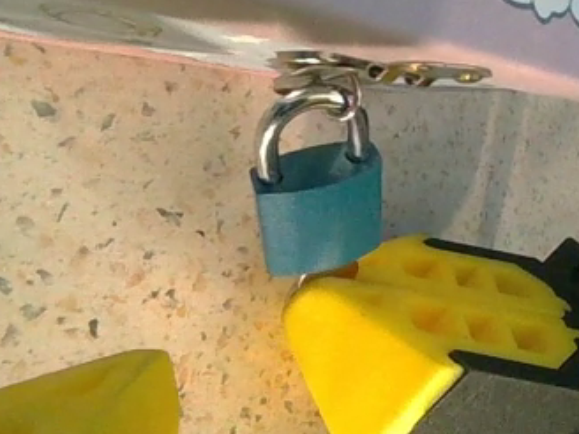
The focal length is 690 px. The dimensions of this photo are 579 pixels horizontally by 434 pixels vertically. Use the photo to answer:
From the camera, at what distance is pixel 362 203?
0.133 m

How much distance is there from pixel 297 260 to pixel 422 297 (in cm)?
3.6

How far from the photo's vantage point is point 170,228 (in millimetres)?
150

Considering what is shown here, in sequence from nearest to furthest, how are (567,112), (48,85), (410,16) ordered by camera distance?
(410,16) → (48,85) → (567,112)

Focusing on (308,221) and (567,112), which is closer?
(308,221)

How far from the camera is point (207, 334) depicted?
0.527 ft

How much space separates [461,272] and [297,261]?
0.056 m

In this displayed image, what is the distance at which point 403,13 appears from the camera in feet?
0.250

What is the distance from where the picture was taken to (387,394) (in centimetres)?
14.3

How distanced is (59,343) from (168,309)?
0.024 m

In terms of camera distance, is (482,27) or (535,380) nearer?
(482,27)

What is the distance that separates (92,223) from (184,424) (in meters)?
0.051

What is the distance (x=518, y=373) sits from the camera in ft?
0.456

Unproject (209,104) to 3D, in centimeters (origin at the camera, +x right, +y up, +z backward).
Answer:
(-1.7, 2.5, -15.3)

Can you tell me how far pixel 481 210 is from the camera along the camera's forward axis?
250 millimetres

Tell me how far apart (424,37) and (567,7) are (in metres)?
0.046

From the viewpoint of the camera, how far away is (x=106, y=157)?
13.7cm

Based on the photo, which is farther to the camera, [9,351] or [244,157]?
[244,157]

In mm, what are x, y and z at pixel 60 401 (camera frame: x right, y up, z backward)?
(-24, -20, -82)

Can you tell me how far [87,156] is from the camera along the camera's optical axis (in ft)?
0.440

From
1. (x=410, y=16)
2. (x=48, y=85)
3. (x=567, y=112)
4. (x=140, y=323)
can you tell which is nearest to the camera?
(x=410, y=16)

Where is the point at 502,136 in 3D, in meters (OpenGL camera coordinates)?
(0.082, 0.031, -0.257)

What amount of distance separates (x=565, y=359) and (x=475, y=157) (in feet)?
0.356
